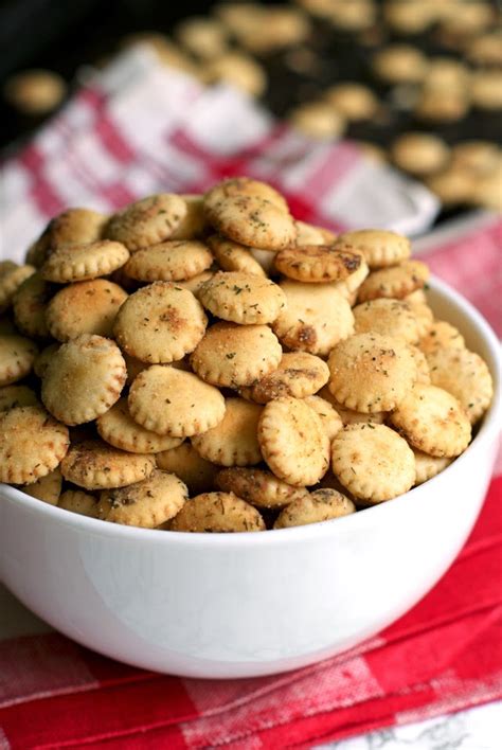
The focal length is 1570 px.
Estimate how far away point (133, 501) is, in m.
0.370
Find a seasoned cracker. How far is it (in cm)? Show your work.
Location: (174, 403)
Opposite edges: (129, 392), (223, 413)
Span in pixels = √((223 - 129)² + (413 - 392)²) = 96 px
Actual span ≈ 2.3 cm
Distance from the camera = focal length × actual span / span in pixels = 1570 × 2.3 / 96 = 37.6 cm
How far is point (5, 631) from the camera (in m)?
0.431
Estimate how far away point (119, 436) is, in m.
0.375
